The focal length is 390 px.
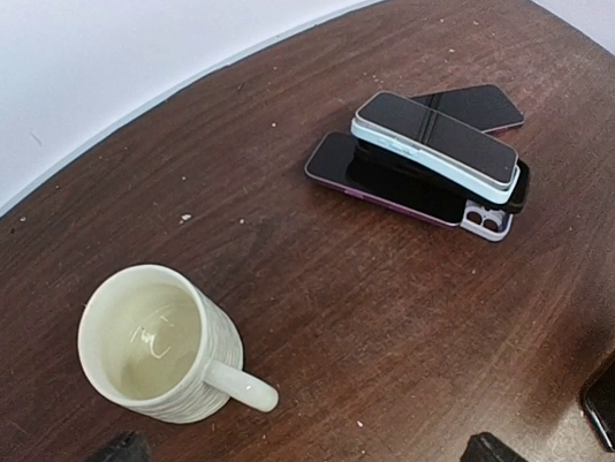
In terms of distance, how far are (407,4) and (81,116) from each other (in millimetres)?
510

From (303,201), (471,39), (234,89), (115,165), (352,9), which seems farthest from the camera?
(352,9)

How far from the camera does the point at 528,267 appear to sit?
1.034 feet

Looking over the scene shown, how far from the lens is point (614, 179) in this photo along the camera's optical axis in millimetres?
365

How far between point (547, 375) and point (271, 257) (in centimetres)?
25.9

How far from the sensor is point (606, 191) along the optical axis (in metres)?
0.36

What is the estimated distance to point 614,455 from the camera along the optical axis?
222 mm

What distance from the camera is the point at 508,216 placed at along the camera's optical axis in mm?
326

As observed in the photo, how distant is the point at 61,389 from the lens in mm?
272

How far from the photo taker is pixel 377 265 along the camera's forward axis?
32.2cm

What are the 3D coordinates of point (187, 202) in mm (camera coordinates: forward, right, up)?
(361, -116, 29)

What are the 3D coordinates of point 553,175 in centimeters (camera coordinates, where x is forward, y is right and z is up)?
(36.7, 27.0, 6.5)

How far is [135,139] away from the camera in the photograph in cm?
41.0

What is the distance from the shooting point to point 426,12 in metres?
0.53

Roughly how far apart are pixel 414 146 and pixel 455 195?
0.06 meters

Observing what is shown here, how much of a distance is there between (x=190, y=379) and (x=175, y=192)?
8.55 inches

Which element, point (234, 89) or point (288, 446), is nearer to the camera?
point (288, 446)

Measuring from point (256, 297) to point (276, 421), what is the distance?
0.331 feet

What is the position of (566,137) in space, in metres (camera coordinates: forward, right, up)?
(0.396, 0.316, 0.120)

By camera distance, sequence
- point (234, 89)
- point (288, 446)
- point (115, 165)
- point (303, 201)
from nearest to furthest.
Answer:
point (288, 446), point (303, 201), point (115, 165), point (234, 89)

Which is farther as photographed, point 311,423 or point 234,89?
point 234,89

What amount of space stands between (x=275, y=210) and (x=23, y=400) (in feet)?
0.99

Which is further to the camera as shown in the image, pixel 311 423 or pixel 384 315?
pixel 384 315
